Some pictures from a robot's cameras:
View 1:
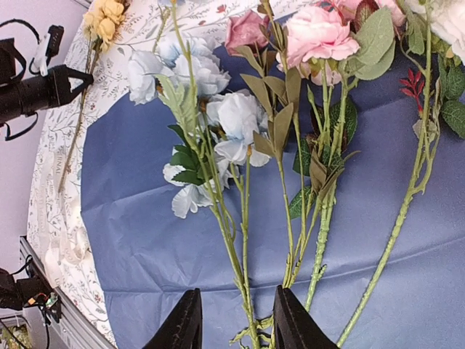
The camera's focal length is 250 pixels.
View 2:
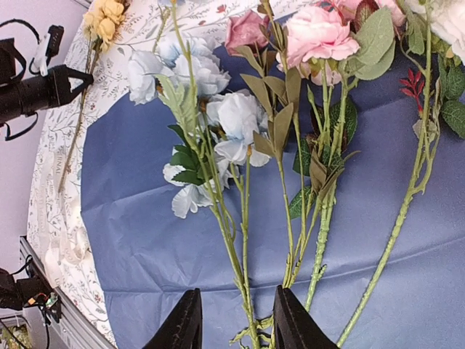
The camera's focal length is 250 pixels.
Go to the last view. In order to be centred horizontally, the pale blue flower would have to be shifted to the right.
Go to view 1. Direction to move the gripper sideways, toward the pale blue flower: left.
